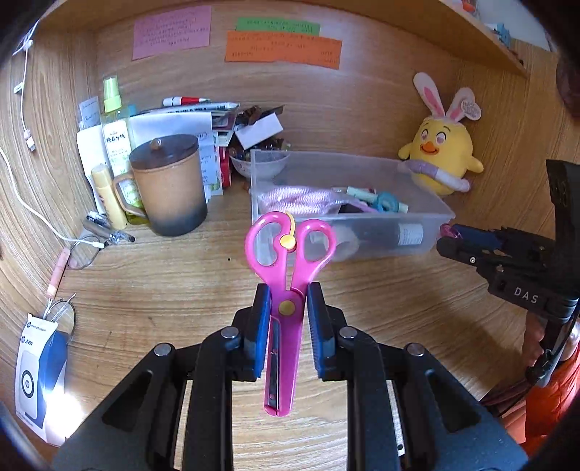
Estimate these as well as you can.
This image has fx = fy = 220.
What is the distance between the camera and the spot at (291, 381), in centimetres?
About 10.6 centimetres.
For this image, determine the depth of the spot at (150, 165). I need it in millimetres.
I'd say 192 millimetres.
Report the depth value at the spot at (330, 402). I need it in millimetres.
I'd estimate 144 millimetres.
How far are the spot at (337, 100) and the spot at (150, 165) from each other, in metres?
Close to 0.356 metres.
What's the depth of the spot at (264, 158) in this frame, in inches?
About 12.5 inches.
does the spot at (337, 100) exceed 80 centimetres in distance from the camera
no
